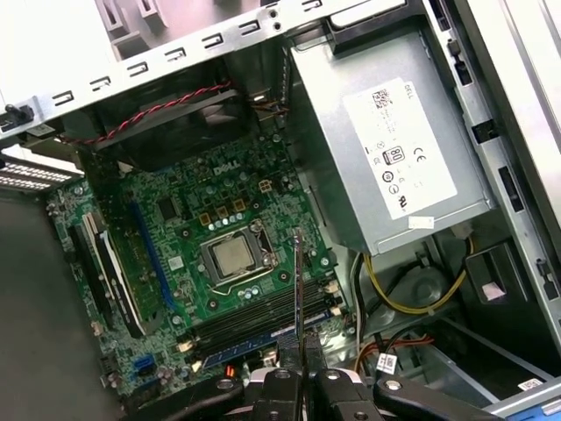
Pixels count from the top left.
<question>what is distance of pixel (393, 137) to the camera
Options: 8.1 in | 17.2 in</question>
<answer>8.1 in</answer>
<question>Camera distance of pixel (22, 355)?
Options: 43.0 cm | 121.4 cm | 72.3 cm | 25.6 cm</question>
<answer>25.6 cm</answer>
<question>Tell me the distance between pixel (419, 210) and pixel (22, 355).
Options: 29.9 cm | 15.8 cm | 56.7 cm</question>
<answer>29.9 cm</answer>
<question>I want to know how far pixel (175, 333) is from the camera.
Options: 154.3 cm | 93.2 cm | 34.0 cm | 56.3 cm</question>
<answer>34.0 cm</answer>
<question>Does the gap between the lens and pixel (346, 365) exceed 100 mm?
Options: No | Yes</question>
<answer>Yes</answer>
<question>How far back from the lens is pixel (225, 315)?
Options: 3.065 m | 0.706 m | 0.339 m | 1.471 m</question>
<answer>0.339 m</answer>
